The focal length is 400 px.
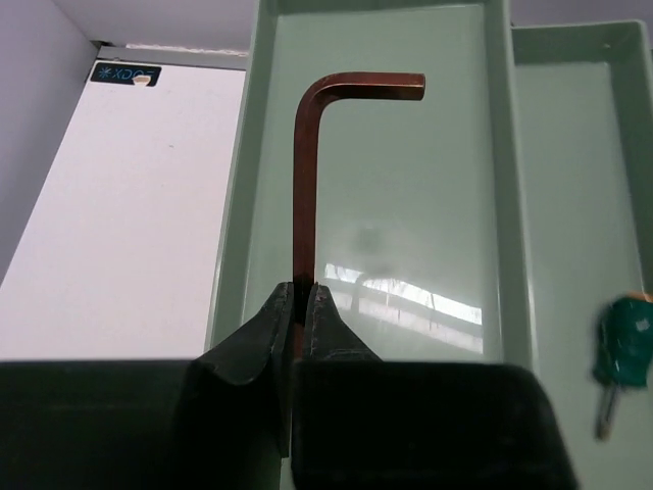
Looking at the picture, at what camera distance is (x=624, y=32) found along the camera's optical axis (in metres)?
0.315

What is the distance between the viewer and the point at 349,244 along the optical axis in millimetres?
256

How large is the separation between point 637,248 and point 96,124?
0.640m

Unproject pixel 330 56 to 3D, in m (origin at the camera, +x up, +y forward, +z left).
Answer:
(0.145, 0.300, -0.009)

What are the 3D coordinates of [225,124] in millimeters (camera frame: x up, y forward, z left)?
(166, 532, 123)

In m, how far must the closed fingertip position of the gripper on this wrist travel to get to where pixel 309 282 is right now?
0.008

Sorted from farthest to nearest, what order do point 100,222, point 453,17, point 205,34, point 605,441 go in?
1. point 205,34
2. point 100,222
3. point 453,17
4. point 605,441

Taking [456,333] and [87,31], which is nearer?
[456,333]

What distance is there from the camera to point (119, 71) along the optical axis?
1.928 ft

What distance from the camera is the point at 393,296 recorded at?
0.797 feet

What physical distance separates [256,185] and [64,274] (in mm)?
367

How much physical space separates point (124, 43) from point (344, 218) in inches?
21.63

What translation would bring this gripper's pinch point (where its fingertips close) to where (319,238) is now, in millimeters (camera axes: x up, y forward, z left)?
(24, 110, -6)

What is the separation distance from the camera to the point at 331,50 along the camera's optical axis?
11.87 inches

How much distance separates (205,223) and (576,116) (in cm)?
39.8

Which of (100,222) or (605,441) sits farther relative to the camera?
(100,222)

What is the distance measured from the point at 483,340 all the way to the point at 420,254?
6.1 cm

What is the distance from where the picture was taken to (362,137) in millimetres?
276

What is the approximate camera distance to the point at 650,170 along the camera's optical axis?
11.34 inches

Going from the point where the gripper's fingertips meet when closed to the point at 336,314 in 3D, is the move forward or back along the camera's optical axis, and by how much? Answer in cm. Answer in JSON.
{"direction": "back", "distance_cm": 3.9}

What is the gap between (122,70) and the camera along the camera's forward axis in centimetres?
58.7

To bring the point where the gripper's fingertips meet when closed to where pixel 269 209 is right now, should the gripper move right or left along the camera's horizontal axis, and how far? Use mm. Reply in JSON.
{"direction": "left", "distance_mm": 28}

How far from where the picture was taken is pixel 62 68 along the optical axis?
588 mm

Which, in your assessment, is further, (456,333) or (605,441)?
(605,441)

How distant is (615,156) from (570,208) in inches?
2.35

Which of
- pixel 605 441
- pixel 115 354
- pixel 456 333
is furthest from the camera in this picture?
pixel 115 354

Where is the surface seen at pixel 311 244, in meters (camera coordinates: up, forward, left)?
(0.002, 0.142, 0.002)
